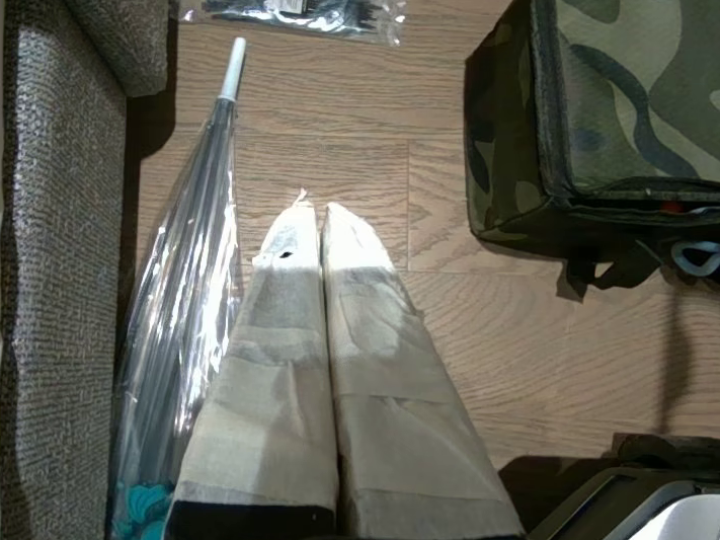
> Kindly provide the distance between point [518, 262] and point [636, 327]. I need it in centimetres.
approx 12.7cm
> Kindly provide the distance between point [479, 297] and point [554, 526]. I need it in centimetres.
approx 24.7cm
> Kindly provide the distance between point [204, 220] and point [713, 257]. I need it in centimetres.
approx 44.3cm
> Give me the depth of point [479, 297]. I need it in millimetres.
Estimated at 665mm.
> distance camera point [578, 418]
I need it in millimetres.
Around 664mm.
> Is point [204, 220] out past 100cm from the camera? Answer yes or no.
no
